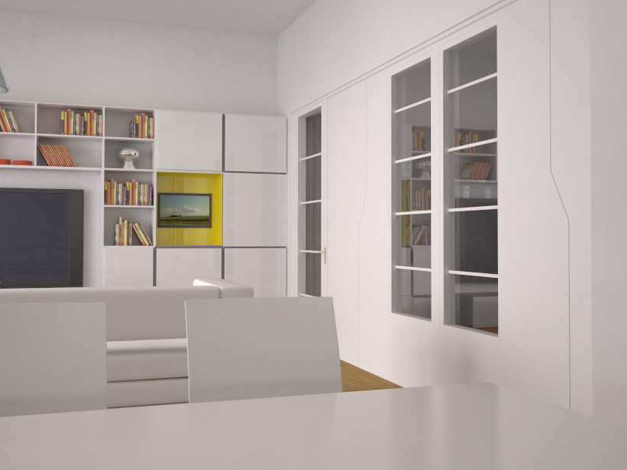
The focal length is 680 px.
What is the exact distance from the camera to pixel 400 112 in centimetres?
530

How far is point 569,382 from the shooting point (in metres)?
3.52

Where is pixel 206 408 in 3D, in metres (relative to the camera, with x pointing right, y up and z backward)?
(-0.25, -0.40, -1.57)

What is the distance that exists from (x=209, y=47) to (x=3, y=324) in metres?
6.42

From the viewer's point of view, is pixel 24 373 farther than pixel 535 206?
No

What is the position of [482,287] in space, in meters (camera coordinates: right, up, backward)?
(1.04, -0.32, -4.28)

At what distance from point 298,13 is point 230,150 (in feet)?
5.38

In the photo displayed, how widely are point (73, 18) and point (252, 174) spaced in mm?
2576

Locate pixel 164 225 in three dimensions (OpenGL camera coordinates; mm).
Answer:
(-1660, 103, -7534)

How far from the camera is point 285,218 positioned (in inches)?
304

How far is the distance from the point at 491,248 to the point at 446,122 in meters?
0.96

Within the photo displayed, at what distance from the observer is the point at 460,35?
443 cm

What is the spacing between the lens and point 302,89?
7.28m

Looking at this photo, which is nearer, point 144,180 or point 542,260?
point 542,260

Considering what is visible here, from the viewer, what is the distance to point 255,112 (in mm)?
7998

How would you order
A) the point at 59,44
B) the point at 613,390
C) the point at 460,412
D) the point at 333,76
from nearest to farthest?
the point at 460,412
the point at 613,390
the point at 333,76
the point at 59,44

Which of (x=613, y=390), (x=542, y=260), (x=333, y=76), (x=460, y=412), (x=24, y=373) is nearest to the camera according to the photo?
(x=460, y=412)

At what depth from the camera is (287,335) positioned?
2.13 metres

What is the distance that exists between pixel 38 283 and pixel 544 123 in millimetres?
5377

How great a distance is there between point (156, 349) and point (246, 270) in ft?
13.1

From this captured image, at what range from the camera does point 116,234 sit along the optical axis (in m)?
7.12

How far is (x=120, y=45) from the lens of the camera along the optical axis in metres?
7.46
